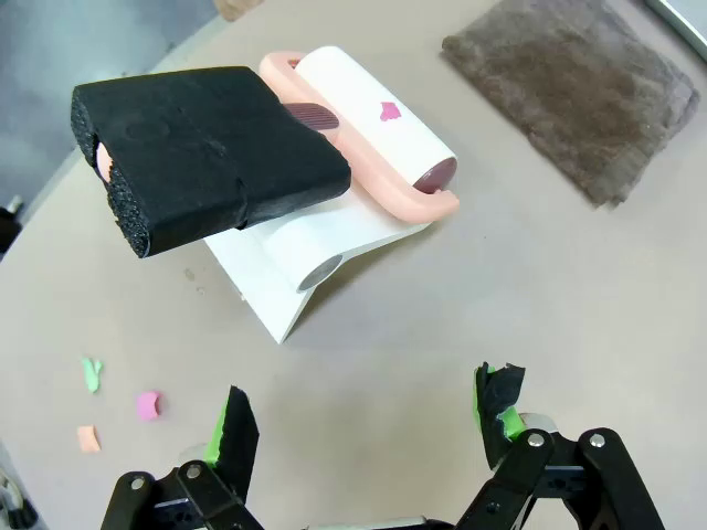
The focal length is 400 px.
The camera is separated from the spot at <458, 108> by 10 in.
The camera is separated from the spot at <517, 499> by 3 in.
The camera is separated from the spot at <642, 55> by 9 in.
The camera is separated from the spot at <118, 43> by 38 in.
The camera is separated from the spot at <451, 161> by 8 in.
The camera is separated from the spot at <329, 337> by 10 in.
